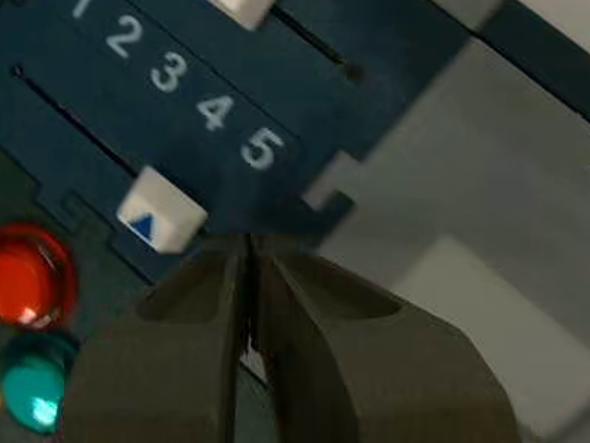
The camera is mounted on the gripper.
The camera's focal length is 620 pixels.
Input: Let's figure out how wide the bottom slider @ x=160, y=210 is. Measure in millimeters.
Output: I'd put it at 20 millimeters.
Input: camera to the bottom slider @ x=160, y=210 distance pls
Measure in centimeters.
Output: I'd estimate 14.8 centimeters.
